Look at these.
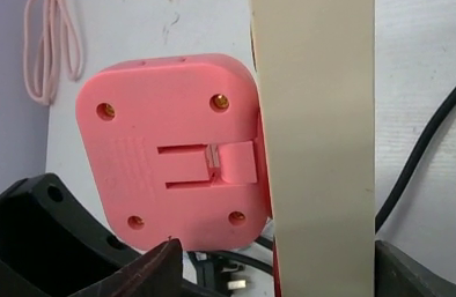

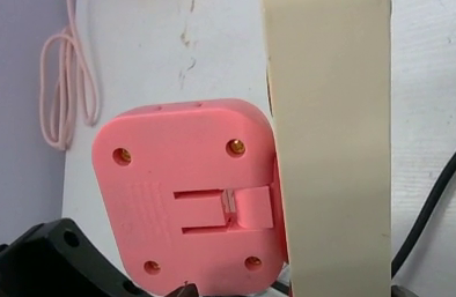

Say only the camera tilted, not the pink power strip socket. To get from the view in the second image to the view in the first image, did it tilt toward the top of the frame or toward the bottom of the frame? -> toward the bottom of the frame
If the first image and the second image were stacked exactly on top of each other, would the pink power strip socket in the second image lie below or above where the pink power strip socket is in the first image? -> below
